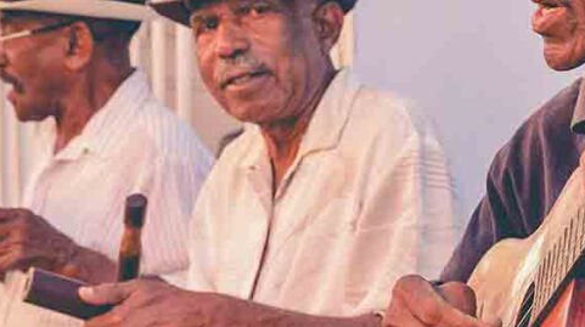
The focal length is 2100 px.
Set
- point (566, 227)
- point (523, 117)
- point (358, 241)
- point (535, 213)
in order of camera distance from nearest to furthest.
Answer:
point (566, 227) < point (535, 213) < point (358, 241) < point (523, 117)

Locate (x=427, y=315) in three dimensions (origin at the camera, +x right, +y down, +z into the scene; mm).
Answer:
(209, 236, 3256)

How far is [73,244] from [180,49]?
122cm

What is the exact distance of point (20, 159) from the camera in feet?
23.6

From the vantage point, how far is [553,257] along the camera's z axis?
2.95 m

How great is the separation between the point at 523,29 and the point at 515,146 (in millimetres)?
1701

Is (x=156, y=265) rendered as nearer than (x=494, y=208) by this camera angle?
No

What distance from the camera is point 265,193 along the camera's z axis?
4541 millimetres

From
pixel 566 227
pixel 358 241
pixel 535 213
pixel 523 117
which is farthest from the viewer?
pixel 523 117

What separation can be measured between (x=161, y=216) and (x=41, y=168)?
46cm

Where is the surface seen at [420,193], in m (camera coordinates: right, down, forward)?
(0.26, 0.06, 4.30)

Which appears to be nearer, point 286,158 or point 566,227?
point 566,227

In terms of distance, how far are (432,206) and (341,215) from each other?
0.19 m

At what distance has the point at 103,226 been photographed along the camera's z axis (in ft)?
16.9

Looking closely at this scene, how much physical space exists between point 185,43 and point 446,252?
193 centimetres

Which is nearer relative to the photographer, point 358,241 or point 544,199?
point 544,199

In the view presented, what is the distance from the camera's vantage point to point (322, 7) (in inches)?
183

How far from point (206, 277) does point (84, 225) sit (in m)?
0.57

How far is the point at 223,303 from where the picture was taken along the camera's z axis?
420 centimetres

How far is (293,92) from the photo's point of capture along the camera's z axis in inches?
177

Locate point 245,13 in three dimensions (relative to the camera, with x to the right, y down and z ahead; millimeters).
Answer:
(-104, -327, 4584)

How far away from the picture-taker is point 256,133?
4.72m

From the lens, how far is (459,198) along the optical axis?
4900 mm
